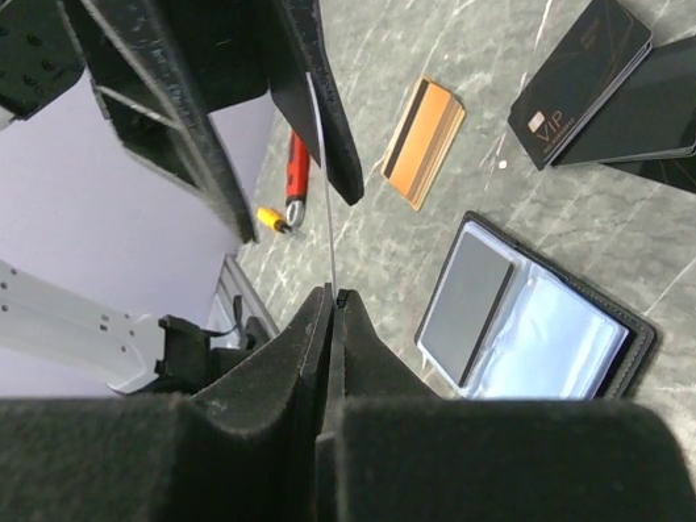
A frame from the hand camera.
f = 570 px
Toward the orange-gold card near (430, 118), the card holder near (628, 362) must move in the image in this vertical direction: up.
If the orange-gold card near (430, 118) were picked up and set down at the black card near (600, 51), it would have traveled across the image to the right.
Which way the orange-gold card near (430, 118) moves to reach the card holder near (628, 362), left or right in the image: right.
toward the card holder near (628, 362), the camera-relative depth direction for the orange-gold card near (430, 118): closer
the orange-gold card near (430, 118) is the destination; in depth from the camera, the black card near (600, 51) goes farther
